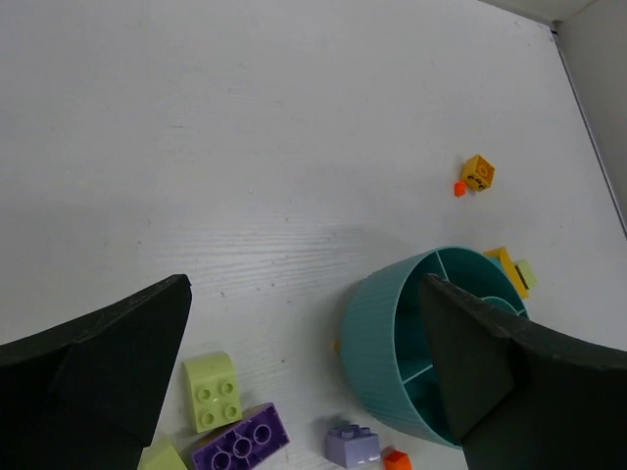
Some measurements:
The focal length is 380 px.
- Was the camera aimed too far left to have the yellow-green brick @ (212, 390) centred?
- No.
- Which half of the frame is the better place to drop a tool that must not touch the yellow-green brick @ (212, 390), right or left?
- Right.
